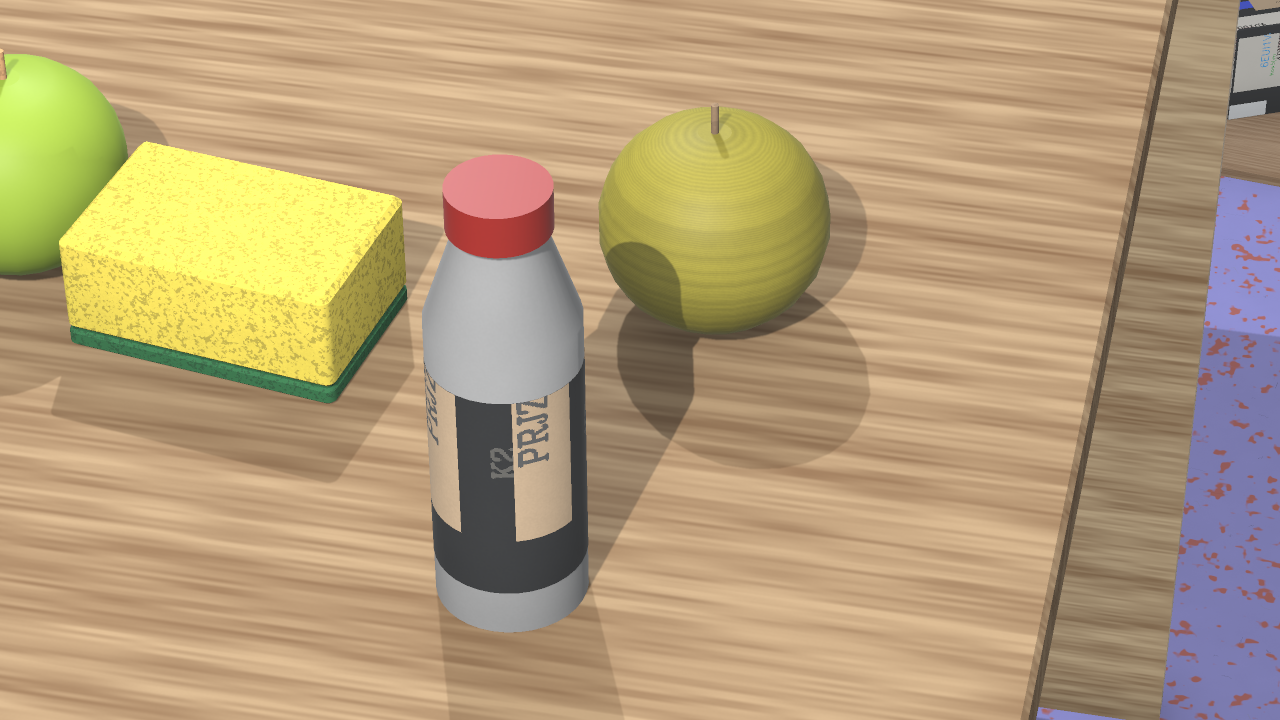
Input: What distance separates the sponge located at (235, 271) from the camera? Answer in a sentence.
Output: Looking through the camera, the sponge located at (235, 271) is about 113.1 cm away.
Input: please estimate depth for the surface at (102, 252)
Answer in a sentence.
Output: By my estimate, the surface at (102, 252) is 114.1 cm from the camera.
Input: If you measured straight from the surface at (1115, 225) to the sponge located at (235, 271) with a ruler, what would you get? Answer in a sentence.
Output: Measured point to point, the surface at (1115, 225) and the sponge located at (235, 271) are 29.4 cm apart.
